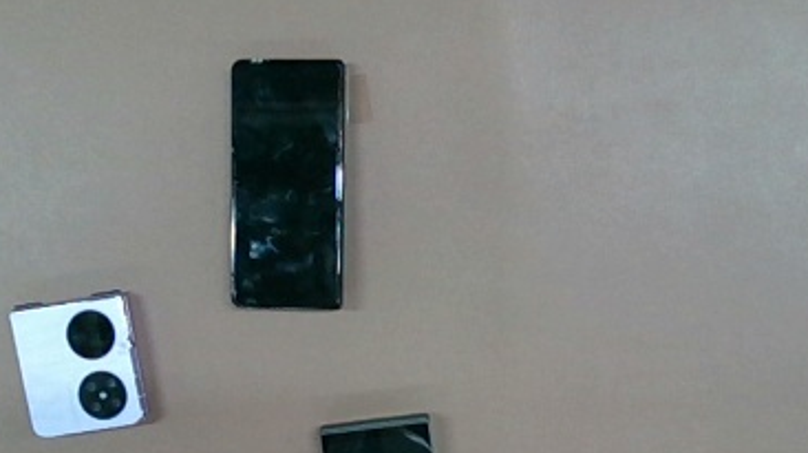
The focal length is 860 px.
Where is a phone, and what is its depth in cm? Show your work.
Location: (288, 100)
Edges: (289, 60), (289, 308)
Apparent size = 308 - 60 = 248 px
True size ≈ 15.6 cm
Depth = focal length × true size / apparent size = 860 × 15.6 / 248 = 54.1 cm
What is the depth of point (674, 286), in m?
0.555
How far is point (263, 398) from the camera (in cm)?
56.9
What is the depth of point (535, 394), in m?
0.565
